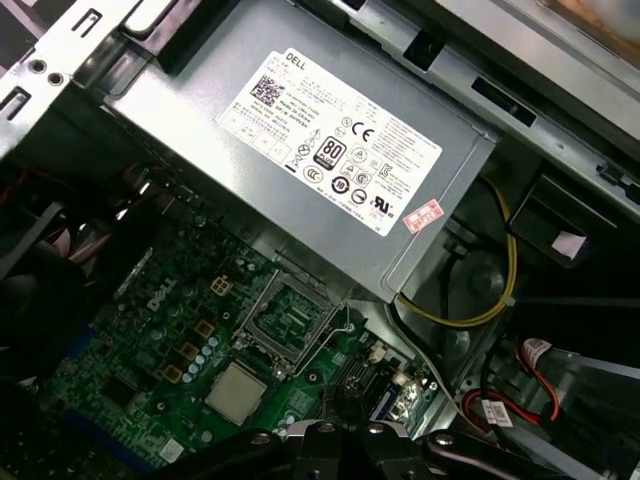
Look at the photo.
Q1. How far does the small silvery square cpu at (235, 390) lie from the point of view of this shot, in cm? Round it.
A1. Approximately 27 centimetres.

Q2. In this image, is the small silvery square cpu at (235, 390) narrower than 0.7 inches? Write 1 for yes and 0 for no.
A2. 0

